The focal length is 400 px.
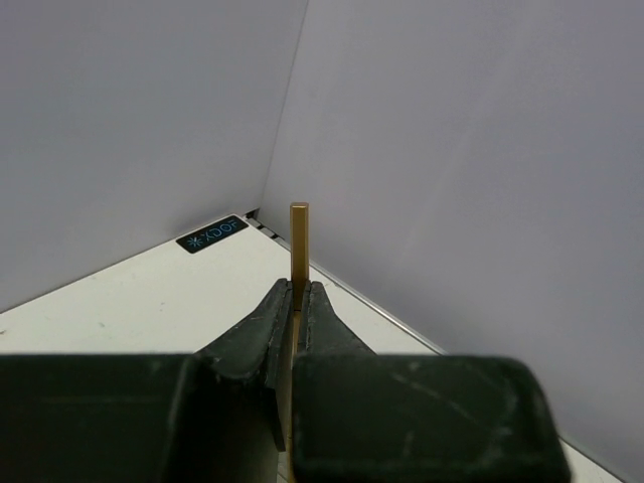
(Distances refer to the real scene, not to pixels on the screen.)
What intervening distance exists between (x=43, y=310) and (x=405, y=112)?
17.33 inches

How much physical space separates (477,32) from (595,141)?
0.156 metres

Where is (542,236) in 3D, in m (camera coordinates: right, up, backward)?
(0.248, 0.009, -0.425)

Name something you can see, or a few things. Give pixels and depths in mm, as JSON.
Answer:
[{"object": "tan stick", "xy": [298, 239], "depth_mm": 140}]

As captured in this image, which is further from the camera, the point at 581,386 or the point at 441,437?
the point at 581,386

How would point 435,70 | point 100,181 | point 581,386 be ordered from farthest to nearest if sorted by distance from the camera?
1. point 581,386
2. point 435,70
3. point 100,181

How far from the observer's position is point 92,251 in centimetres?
42.3

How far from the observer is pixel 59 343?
365mm

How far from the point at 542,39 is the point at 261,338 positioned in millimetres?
417

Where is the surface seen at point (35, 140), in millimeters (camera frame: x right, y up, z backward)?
(-226, 85, -317)

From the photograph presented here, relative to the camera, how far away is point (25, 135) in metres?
0.310

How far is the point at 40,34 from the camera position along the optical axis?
0.282m

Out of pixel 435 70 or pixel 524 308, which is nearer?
pixel 435 70

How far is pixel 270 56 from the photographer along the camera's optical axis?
0.480m

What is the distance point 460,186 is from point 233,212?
328 mm

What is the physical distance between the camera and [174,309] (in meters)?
0.432

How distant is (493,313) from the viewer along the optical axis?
48.5 centimetres

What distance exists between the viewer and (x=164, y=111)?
1.320 feet
